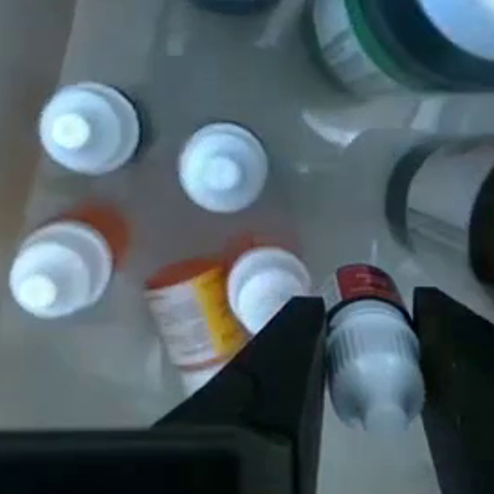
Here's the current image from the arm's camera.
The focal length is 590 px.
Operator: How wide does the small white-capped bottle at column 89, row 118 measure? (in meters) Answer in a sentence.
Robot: A gripper closing on the small white-capped bottle at column 89, row 118 needs an opening of about 0.017 meters.
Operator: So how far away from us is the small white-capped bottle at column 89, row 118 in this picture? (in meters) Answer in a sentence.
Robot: The z-distance from the camera to the small white-capped bottle at column 89, row 118 is 0.104 meters.
